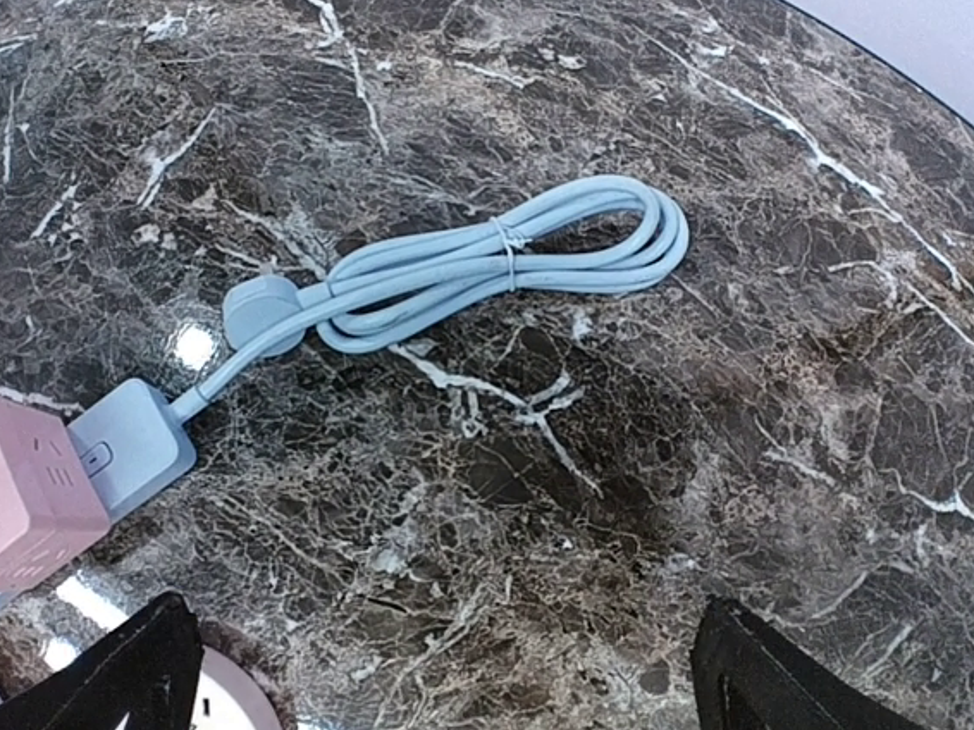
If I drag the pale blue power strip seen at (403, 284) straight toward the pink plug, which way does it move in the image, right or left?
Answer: Left.
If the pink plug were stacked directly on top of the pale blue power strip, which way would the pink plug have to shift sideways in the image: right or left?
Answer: Right.
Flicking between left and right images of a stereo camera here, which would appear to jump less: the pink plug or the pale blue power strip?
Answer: The pale blue power strip.
